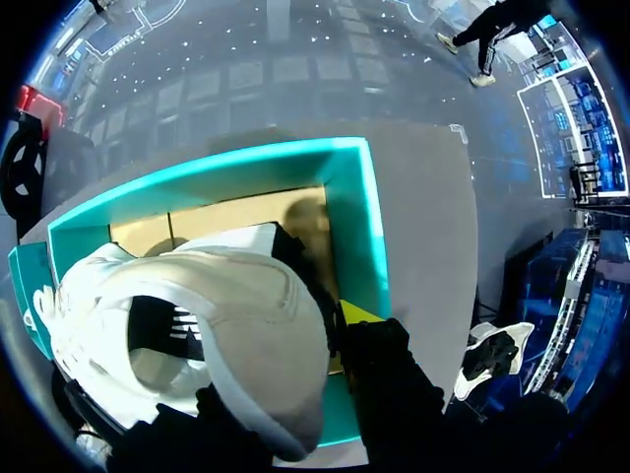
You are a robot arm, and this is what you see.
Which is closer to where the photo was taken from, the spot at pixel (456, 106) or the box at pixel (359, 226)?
The box at pixel (359, 226)

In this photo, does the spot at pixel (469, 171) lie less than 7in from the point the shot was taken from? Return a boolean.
False

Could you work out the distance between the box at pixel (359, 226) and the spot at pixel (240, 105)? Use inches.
9.4in

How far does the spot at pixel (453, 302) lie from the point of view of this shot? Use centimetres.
30.5cm

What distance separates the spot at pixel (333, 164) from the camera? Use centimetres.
15.5cm

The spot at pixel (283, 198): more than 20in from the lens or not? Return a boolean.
False

